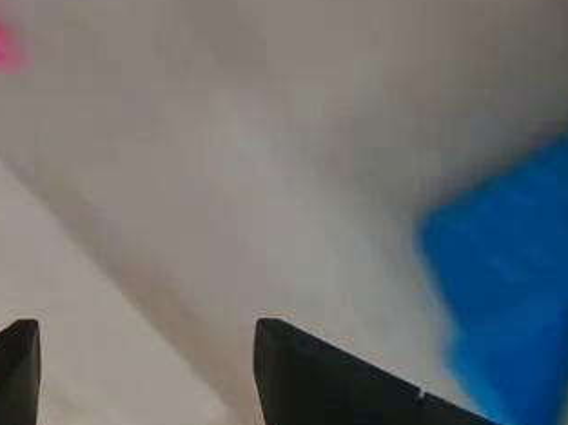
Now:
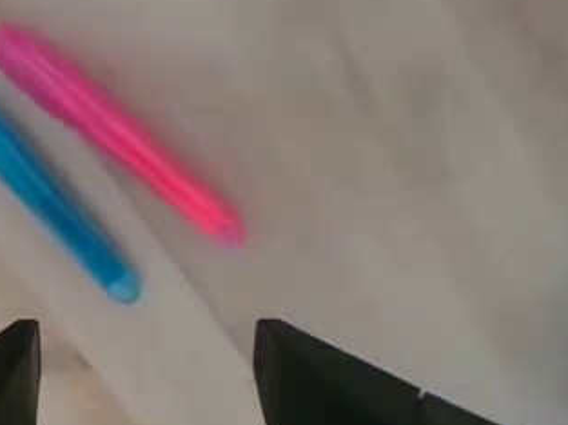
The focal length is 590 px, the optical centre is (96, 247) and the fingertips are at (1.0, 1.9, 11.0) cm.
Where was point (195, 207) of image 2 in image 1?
out of view
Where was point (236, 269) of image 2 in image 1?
[10, 92]
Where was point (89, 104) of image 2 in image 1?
out of view
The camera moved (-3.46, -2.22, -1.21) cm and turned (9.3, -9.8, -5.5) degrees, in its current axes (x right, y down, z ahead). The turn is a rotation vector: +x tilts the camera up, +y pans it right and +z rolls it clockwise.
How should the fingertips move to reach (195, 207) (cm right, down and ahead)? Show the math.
Same point in image 1: out of view, so can't triangulate
Depth by eye ≈ 16.5 cm
Right of the camera = (x - centre x) · depth / focal length = (195 - 96) · 16.5 / 590 = 2.8 cm
Down from the camera = (y - centre y) · depth / focal length = (207 - 247) · 16.5 / 590 = -1.1 cm
From the fingertips = (right, down, depth) - fingertips = (2.8, -1.1, 16.5) - (1.0, 1.9, 11.0) = (1.8, -3.0, 5.5) cm
Between the fingers? no
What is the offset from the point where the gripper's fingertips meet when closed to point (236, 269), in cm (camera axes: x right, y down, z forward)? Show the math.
Same point in image 1: (10, 92)
Lens distortion: small
With the camera's turn undone = (10, 92) rotated by (-9.3, 9.8, 5.5) degrees = (123, 190)
Shift in x = 123 - 236 = -113 px
Pixels from centre = 123 - 96 = 27 px
Depth = (focal length · move right - pixels from centre · move ahead) / shift = (590 · (-3.46) - 27 · (-1.21)) / (-113) = (-2041.4 - (-32.67)) / (-113) = -2008.73 / (-113) = 17.8 cm
Right of the camera = (x - centre x) · depth / focal length = (236 - 96) · 17.8 / 590 = 4.2 cm
Down from the camera = (y - centre y) · depth / focal length = (269 - 247) · 17.8 / 590 = 0.7 cm
From the fingertips = (right, down, depth) - fingertips = (4.2, 0.7, 17.8) - (1.0, 1.9, 11.0) = (3.2, -1.2, 6.8) cm
Between the fingers? no
